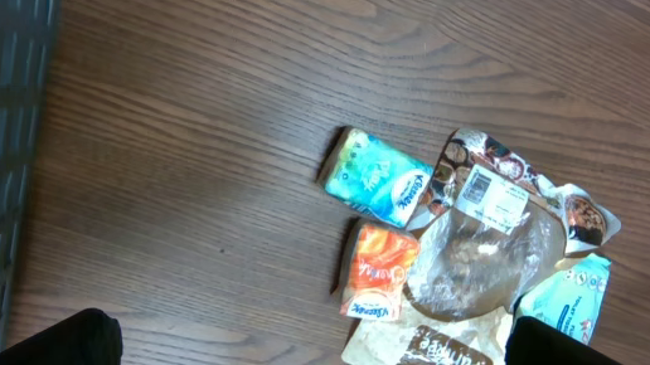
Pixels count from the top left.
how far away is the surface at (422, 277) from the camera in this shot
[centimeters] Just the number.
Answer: 35.0
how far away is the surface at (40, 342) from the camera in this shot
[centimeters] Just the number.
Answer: 7.1
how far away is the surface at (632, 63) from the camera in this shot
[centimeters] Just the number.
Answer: 37.6
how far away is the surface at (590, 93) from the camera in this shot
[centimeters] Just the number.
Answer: 37.1
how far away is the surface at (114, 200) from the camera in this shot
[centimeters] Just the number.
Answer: 29.7
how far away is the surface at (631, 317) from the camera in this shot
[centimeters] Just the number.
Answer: 42.7
